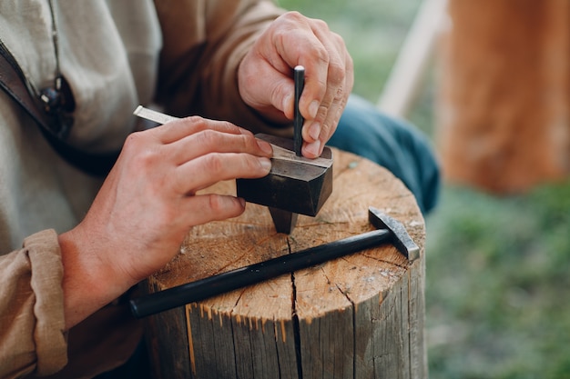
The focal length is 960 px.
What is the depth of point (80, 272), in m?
0.769
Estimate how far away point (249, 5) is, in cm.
108.8
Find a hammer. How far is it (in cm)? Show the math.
Position in the image: (278, 267)
Edges: (130, 308), (406, 232)
Span in pixels = sqrt((406 - 130)^2 + (308 - 232)^2) = 286 px
Physical span ≈ 23.5 cm
Distance = focal length * physical span / span in pixels = 960 * 23.5 / 286 = 78.9 cm
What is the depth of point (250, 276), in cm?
78.1
